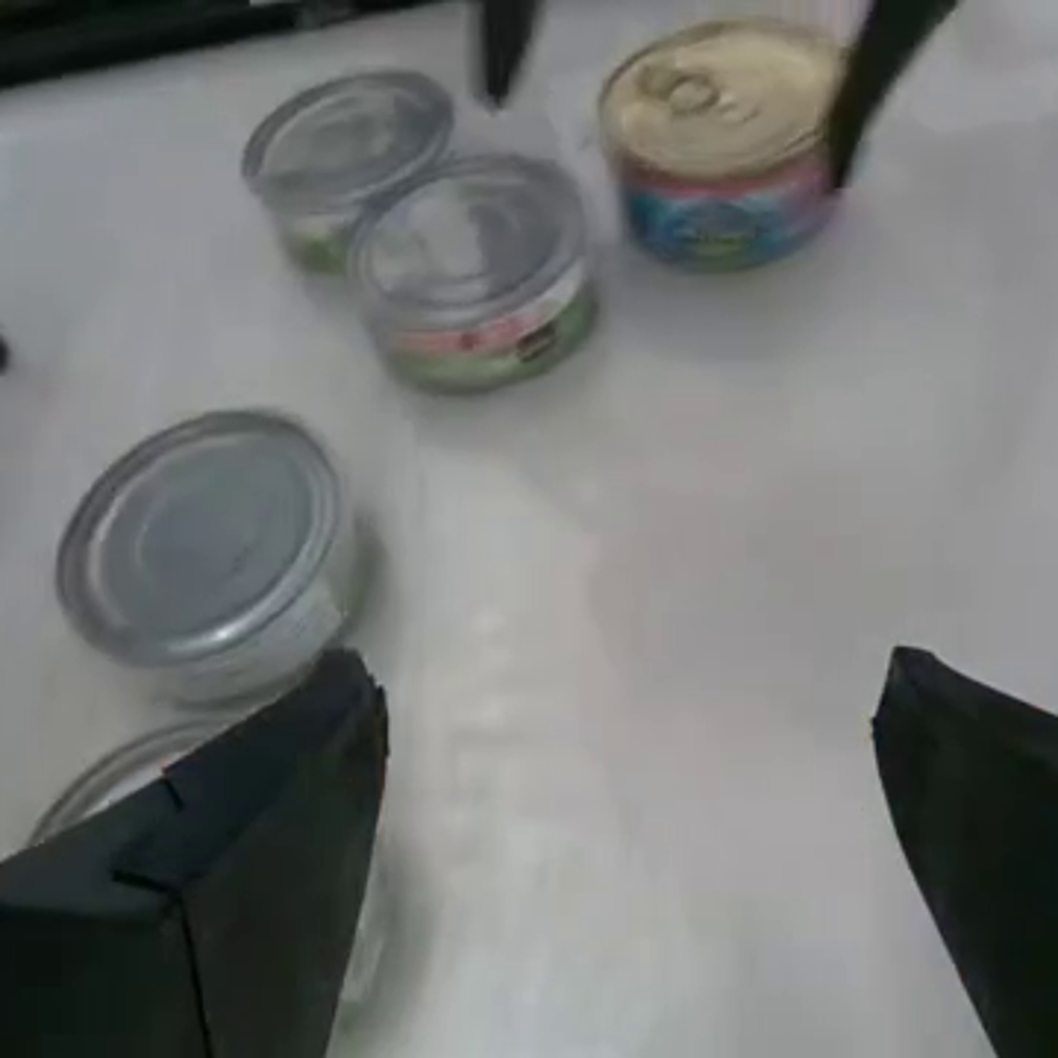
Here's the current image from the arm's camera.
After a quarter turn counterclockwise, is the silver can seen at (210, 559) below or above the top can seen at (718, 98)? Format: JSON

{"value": "below"}

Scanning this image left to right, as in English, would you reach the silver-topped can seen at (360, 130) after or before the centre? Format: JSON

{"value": "before"}

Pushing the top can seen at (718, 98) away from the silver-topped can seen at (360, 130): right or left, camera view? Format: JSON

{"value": "right"}

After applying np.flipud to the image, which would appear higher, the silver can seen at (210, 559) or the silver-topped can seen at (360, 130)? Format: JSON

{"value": "the silver can"}

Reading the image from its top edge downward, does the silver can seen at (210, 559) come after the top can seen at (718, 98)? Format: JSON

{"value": "yes"}

